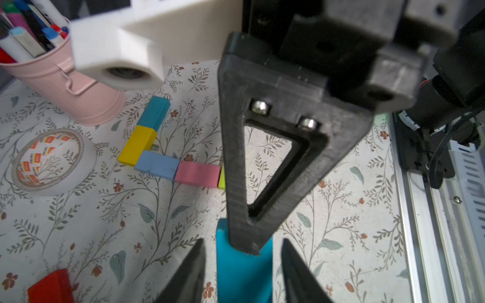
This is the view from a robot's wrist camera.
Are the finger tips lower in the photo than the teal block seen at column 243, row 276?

no

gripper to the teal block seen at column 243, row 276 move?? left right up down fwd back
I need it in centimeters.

0.1 to the right, 0.8 down, 1.0 back

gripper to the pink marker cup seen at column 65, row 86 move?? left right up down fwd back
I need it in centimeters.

23.2 to the left, 5.9 up, 17.2 forward

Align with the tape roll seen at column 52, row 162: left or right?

left

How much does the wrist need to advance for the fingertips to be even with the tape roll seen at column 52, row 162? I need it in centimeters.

16.6

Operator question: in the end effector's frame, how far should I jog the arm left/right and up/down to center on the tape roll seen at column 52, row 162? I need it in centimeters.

29.5 to the left, 4.6 down

